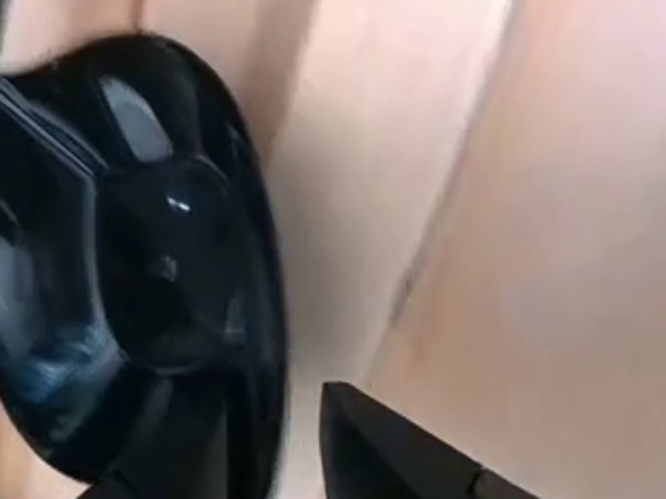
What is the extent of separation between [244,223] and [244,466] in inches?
1.45

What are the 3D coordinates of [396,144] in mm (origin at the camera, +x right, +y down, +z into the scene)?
(11, -19, 128)

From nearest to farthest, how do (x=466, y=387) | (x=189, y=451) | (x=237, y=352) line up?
(x=189, y=451), (x=237, y=352), (x=466, y=387)

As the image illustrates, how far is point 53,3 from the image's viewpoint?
0.549ft

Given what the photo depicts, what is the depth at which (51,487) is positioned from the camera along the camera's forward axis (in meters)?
0.171

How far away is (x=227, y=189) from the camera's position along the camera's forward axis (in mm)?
104

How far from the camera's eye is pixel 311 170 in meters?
0.136

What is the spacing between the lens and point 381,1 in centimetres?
12.9

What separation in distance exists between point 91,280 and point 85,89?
1.25 inches

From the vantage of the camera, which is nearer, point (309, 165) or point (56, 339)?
point (56, 339)

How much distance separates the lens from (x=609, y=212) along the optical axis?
0.371ft

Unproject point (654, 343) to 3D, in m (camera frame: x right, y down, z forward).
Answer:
(0.047, 0.014, 0.110)

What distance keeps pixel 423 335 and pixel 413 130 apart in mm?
36

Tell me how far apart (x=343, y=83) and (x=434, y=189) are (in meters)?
0.027

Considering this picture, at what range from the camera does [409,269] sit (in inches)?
5.01

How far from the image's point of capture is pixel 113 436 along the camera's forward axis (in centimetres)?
11.1

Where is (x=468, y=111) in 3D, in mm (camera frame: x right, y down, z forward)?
(22, -23, 122)

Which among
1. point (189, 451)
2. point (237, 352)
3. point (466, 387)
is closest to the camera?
point (189, 451)

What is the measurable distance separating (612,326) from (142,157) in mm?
77

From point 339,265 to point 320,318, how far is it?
0.44 inches

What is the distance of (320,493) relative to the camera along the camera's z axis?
136mm

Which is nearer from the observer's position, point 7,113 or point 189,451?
point 189,451

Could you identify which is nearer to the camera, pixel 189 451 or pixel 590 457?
pixel 189 451
